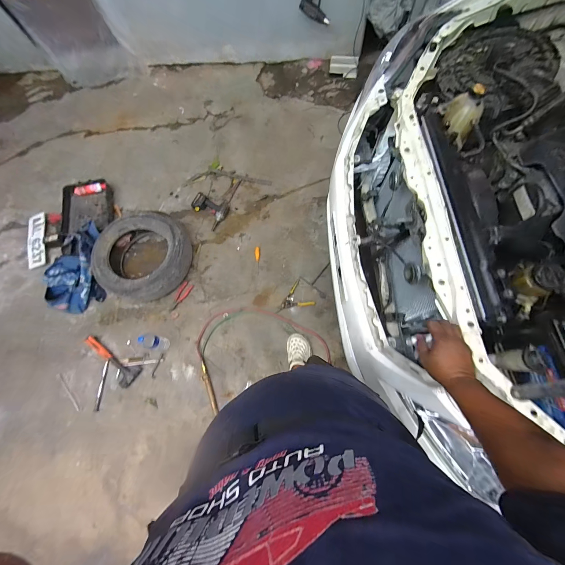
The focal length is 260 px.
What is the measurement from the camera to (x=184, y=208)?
171.0cm

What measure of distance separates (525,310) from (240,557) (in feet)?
2.533

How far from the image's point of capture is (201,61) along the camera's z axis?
2.050 metres

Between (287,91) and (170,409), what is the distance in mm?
2273

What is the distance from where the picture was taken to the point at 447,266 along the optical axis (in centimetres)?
68.4

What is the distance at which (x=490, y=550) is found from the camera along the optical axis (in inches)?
6.11

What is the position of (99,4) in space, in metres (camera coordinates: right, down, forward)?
(-1.257, -1.908, 1.789)

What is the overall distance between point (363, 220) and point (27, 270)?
1915mm

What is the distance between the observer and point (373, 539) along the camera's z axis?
0.163 metres

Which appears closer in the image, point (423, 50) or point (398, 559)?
point (398, 559)

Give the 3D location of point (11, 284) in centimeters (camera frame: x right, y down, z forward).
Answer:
(-154.8, 1.4, 148.7)

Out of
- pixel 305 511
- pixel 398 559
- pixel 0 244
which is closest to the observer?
pixel 398 559

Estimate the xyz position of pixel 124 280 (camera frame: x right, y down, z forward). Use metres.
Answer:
(-0.838, -0.009, 1.384)

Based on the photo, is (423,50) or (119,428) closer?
(423,50)

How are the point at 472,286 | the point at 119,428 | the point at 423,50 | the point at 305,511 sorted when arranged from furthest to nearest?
the point at 119,428
the point at 423,50
the point at 472,286
the point at 305,511

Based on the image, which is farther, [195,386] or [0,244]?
[0,244]

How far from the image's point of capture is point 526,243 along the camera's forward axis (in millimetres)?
705

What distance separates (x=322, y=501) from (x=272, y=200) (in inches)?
66.07

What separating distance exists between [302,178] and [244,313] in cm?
96.8

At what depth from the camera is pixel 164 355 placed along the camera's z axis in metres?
1.406

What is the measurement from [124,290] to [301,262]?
3.172ft

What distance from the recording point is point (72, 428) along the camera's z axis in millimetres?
1303

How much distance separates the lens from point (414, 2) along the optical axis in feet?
5.375
